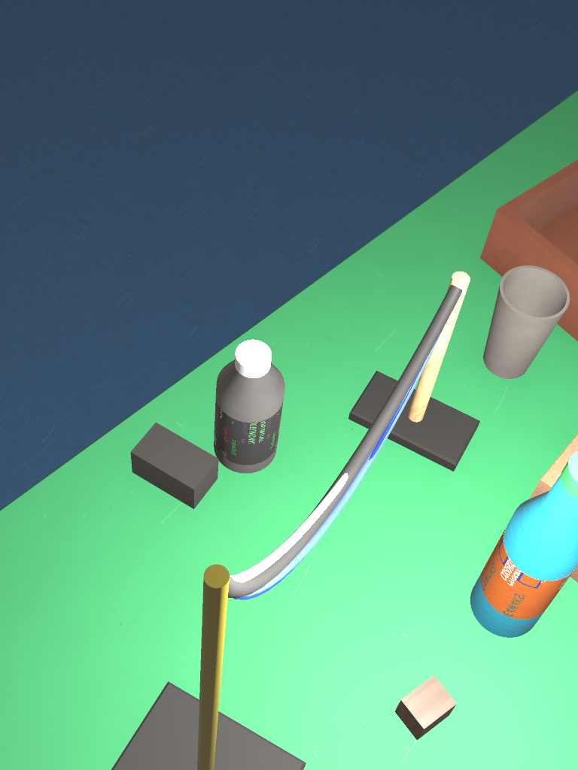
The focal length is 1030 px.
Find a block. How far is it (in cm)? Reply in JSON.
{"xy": [425, 707], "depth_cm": 80.6}
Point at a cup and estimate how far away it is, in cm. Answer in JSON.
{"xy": [518, 328], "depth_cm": 96.0}
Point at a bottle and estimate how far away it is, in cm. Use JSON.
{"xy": [248, 409], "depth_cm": 86.4}
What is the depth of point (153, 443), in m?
0.92
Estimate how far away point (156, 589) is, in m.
0.88
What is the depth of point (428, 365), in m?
0.91
